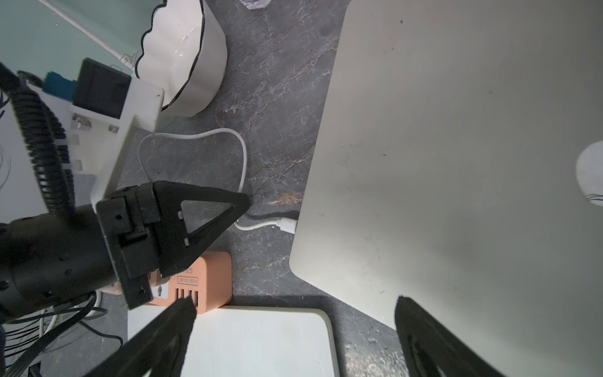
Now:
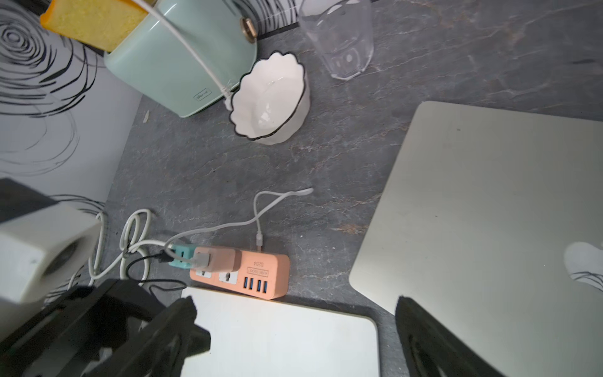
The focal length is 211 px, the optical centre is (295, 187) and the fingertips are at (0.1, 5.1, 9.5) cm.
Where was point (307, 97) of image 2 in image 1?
[221, 42]
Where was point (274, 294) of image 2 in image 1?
[207, 305]
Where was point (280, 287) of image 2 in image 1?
[218, 293]
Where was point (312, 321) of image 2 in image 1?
[258, 325]
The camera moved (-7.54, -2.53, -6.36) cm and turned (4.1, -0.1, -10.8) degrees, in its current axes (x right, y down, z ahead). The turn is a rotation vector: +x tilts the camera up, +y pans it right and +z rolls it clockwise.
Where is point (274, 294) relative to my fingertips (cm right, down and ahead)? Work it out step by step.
Match in image 1: (207, 305)
Lens distortion: small
With the camera's turn undone = (207, 305) rotated by (-4.1, 0.1, 10.8) degrees = (181, 306)
Disparity in x = 181 - 274 = -93 px
Pixels from centre = 181 - 295 = -114 px
Depth = (focal length * move right - pixels from centre * move ahead) / disparity = (211 * (-7.54) - (-114) * (-6.36)) / (-93) = (-1590.94 - 725.04) / (-93) = -2315.98 / (-93) = 24.9 cm
Right of the camera: about -2.5 cm
Down from the camera: about 11.8 cm
From the fingertips = (right, down, depth) - fingertips = (-2.5, 11.8, 24.9) - (0.1, 5.1, 9.5) = (-2.6, 6.7, 15.4) cm
Between the fingers? no
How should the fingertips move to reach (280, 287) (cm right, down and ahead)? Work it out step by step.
Match in image 1: (218, 293)
Lens distortion: small
With the camera's turn undone = (218, 293) rotated by (-4.1, 0.1, 10.8) degrees = (195, 295)
Disparity in x = 195 - 280 = -85 px
Pixels from centre = 195 - 295 = -100 px
Depth = (focal length * move right - pixels from centre * move ahead) / disparity = (211 * (-7.54) - (-100) * (-6.36)) / (-85) = (-1590.94 - 636) / (-85) = -2226.94 / (-85) = 26.2 cm
Right of the camera: about -1.9 cm
Down from the camera: about 11.6 cm
From the fingertips = (right, down, depth) - fingertips = (-1.9, 11.6, 26.2) - (0.1, 5.1, 9.5) = (-2.0, 6.5, 16.7) cm
Between the fingers? no
